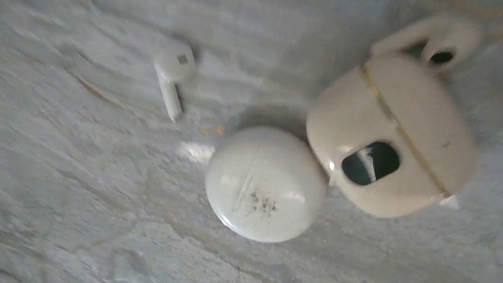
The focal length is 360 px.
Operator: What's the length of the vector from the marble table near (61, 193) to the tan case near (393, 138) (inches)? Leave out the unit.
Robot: 7.2
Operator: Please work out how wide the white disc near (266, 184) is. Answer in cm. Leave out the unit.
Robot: 4.7
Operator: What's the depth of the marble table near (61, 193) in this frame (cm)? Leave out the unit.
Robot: 20.6
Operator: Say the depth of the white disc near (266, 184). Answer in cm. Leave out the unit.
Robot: 13.6
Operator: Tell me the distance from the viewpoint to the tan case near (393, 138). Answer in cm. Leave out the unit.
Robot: 11.0
